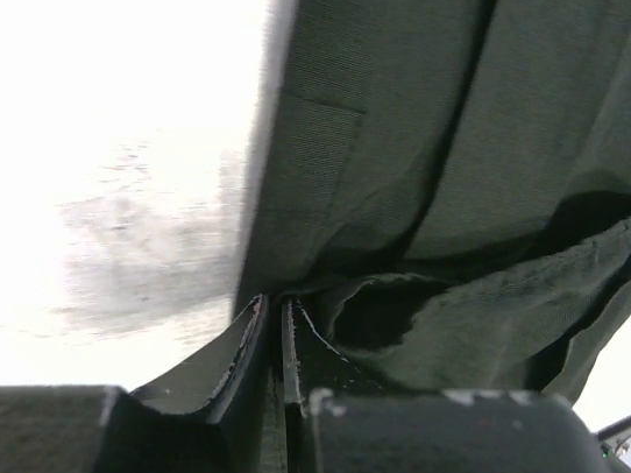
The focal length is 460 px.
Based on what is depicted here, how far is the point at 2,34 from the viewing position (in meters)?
0.095

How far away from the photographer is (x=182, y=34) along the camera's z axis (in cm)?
11.3

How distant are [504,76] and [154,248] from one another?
11.7cm

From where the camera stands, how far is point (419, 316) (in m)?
0.162

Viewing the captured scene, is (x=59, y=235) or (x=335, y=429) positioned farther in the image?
(x=59, y=235)

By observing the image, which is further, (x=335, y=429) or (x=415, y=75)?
(x=415, y=75)

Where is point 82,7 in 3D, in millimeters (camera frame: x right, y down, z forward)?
(-52, -51, 100)

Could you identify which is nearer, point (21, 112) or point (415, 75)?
point (21, 112)

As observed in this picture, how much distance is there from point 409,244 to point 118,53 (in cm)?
10.3

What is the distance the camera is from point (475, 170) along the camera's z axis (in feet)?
0.491

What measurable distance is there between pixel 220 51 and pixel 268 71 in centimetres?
1.5

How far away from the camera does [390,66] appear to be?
0.408 ft

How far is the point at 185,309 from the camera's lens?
0.496 ft

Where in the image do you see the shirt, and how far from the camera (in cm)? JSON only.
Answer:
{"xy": [447, 143], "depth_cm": 14.5}

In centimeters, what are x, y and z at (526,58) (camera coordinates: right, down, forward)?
(6.3, -5.3, 14.1)

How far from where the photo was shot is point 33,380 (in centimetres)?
13.5

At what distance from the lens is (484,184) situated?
154mm

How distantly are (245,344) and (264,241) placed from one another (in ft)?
0.151
